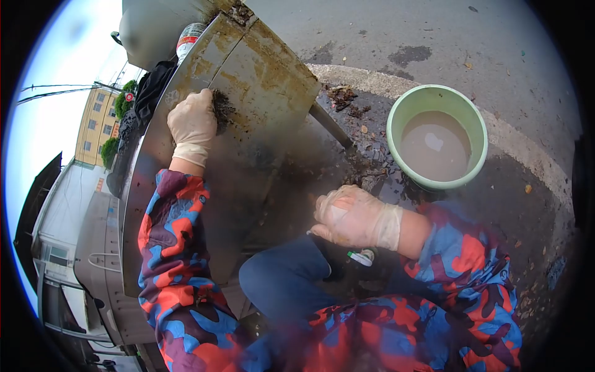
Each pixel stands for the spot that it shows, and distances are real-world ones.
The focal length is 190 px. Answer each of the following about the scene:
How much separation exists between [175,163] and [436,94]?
2.351ft

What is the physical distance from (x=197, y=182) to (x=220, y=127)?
13.8 centimetres

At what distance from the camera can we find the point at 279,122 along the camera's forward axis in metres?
0.483

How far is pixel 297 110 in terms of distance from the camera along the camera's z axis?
51.5 centimetres

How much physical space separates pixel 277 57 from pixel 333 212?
39.1cm

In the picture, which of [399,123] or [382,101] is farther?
[382,101]

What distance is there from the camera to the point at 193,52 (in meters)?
0.253

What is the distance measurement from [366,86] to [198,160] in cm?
95.4

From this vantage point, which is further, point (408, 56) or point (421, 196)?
point (408, 56)

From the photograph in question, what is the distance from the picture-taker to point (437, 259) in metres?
0.180

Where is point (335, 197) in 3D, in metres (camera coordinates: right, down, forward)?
(0.054, 0.019, 0.263)

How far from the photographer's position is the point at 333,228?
0.809 feet

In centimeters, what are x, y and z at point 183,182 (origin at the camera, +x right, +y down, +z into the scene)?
(-16.9, -0.3, 24.6)

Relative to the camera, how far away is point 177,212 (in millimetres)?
245

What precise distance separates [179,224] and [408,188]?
78.6cm

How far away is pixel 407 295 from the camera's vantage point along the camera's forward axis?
0.253 metres

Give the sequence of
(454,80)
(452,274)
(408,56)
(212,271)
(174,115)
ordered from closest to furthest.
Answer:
1. (452,274)
2. (174,115)
3. (212,271)
4. (454,80)
5. (408,56)

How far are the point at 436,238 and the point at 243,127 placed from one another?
0.426m

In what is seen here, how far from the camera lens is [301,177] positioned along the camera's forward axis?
3.327ft

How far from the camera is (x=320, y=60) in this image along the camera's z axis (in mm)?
1133

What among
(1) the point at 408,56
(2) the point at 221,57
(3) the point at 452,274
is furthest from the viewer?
(1) the point at 408,56

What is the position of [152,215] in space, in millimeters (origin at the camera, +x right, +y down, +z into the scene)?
(-213, 46, 218)

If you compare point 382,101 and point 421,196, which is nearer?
point 421,196
